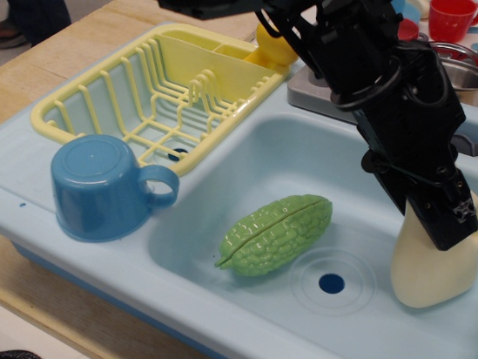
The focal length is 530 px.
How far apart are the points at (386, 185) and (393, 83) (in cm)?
8.5
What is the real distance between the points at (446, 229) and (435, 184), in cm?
5.4
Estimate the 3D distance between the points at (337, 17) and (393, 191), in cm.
11.9
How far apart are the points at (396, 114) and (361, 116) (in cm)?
1.8
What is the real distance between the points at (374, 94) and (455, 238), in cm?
10.4
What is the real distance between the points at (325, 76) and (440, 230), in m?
0.104
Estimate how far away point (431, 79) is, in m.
0.266
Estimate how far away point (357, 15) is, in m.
0.242
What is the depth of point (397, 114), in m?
0.269
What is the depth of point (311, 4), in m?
0.244
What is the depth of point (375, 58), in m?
0.251
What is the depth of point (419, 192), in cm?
27.9
